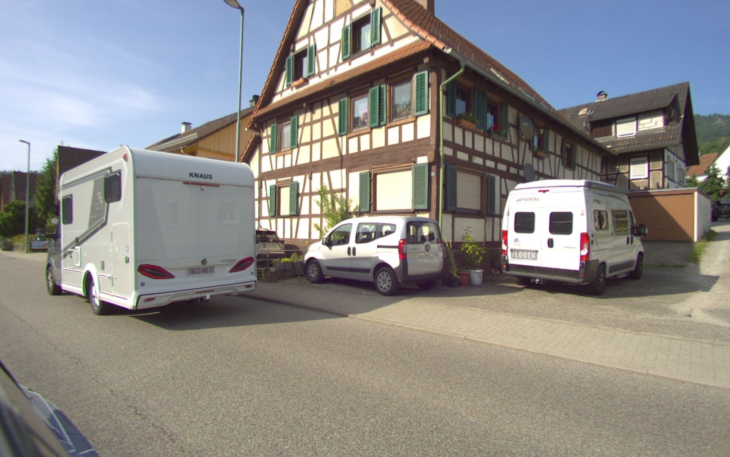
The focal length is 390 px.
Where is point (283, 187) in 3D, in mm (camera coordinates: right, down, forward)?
(-1418, -689, 6660)

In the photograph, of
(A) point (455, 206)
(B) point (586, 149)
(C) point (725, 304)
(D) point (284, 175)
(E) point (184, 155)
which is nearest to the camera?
(E) point (184, 155)

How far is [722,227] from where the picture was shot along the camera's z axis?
82.3ft

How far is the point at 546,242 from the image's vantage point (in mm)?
9009

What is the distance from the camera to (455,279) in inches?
388

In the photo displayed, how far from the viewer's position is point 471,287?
10260 millimetres

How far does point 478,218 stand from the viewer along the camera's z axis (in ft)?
38.4

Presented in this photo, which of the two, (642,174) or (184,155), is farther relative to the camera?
(642,174)

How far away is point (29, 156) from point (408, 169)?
104 feet

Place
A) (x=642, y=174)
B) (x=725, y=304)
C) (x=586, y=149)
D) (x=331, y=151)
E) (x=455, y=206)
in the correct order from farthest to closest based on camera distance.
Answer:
(x=642, y=174) → (x=586, y=149) → (x=331, y=151) → (x=455, y=206) → (x=725, y=304)

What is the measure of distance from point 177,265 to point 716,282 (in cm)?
1345

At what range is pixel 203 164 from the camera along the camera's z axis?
5.55 metres

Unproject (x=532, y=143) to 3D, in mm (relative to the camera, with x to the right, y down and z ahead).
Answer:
(6343, -3124, 14632)

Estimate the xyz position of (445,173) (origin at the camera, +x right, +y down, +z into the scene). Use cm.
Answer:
(214, -144, 1030)

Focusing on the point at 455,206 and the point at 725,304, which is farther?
the point at 455,206

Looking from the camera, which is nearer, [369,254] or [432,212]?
[369,254]

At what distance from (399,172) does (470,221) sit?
254 cm

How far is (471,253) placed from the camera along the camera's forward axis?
33.5ft

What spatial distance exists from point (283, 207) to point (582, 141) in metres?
16.7

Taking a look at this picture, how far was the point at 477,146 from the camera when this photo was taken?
38.5 feet

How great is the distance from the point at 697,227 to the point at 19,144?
42.0m

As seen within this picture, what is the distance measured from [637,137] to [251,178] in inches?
1089

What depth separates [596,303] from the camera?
324 inches
